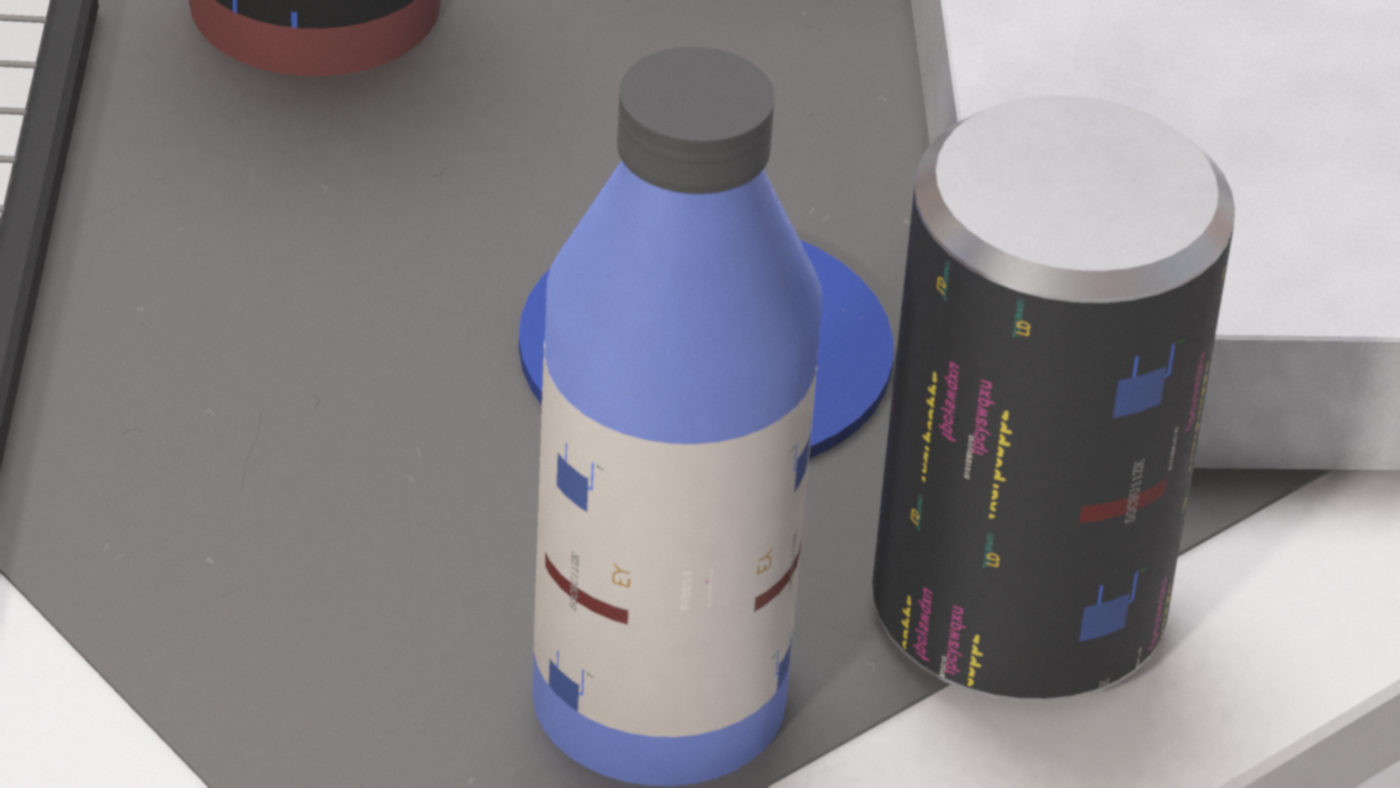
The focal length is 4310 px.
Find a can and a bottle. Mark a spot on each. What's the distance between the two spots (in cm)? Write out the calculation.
Can: at (1048, 394), depth ≈ 87.9 cm
Bottle: at (675, 437), depth ≈ 85.3 cm
Offset across the image ≈ 7.6 cm
Depth offset = 87.9 - 85.3 = 2.6 cm
Straight-line distance = sqrt(offset across the image^2 + depth offset^2) = sqrt(7.6^2 + 2.6^2) = 8.0 cm
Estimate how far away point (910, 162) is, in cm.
108.5
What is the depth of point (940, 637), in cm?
93.3
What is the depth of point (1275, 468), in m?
1.003
